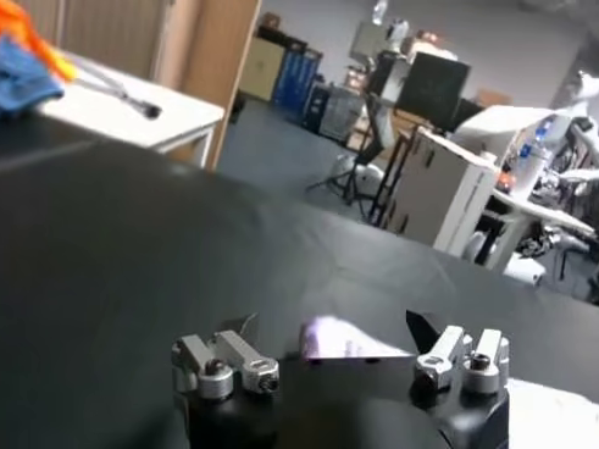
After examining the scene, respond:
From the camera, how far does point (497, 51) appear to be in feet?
20.416

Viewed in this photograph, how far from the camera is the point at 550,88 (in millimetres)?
6150

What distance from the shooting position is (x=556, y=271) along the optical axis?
3.576m

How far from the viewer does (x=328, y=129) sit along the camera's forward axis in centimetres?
631.2

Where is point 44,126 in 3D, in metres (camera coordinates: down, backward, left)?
(-0.136, -0.569, 0.353)

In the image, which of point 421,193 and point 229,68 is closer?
point 421,193

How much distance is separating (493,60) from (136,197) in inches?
282.52

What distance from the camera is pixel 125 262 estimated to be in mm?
345

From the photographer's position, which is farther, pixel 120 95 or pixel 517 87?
pixel 517 87

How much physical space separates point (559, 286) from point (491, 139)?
5.517 feet

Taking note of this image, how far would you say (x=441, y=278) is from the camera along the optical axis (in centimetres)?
52.5

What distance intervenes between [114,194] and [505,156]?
7.855 feet

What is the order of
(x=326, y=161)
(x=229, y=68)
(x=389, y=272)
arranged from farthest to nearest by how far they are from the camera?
(x=326, y=161) > (x=229, y=68) > (x=389, y=272)

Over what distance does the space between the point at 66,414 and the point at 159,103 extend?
0.871 metres

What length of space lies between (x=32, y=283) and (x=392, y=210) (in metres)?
1.802

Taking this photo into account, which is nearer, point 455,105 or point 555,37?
point 455,105

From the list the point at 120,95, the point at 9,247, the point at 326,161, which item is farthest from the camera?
the point at 326,161

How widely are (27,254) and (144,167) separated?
251 millimetres

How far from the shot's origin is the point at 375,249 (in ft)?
1.785

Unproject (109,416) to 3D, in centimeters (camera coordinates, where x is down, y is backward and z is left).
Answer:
(10.2, -21.6, 10.1)

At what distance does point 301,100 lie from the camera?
715.5 cm

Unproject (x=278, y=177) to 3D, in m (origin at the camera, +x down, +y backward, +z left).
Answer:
(-0.415, -3.566, 0.178)

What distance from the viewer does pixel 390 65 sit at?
291.2 cm
